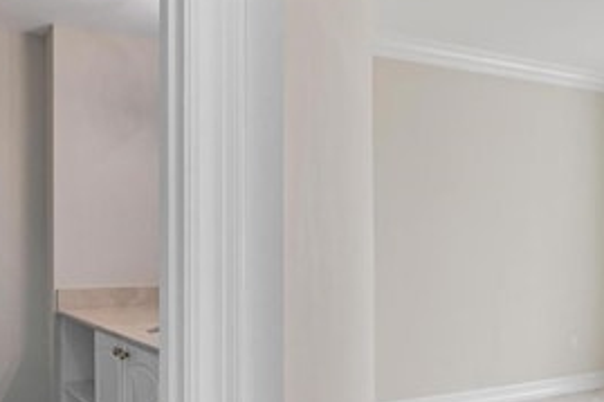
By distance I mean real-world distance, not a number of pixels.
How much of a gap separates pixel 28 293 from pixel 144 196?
779 millimetres

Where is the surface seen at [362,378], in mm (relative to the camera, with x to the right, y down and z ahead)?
(188, 563, 2082)

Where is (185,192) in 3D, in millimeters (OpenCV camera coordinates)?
(-170, -10, 961)

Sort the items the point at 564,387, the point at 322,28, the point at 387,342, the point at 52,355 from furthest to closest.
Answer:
the point at 564,387 > the point at 387,342 > the point at 52,355 > the point at 322,28

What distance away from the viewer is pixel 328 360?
4.98ft

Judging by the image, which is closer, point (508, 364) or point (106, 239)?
point (106, 239)

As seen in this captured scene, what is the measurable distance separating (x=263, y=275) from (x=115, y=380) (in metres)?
1.55

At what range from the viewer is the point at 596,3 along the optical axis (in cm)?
392

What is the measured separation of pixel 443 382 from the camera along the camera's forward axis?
459cm

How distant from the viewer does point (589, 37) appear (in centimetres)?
456

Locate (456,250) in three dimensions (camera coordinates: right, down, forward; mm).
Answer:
(1064, 361, 4731)

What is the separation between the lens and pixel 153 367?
6.35 ft

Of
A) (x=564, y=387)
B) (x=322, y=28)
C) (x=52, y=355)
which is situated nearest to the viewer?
(x=322, y=28)

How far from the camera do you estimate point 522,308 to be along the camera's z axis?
5026mm

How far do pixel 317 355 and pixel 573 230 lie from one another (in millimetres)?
4496

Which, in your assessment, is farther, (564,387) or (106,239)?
(564,387)

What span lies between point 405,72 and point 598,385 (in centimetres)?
297

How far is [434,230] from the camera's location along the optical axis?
465cm

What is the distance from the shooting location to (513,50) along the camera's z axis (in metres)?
4.83

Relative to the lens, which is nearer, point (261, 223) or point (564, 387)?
point (261, 223)

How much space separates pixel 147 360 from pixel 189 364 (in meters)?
1.13

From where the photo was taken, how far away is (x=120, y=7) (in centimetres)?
308

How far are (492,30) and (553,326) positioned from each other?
2299 mm
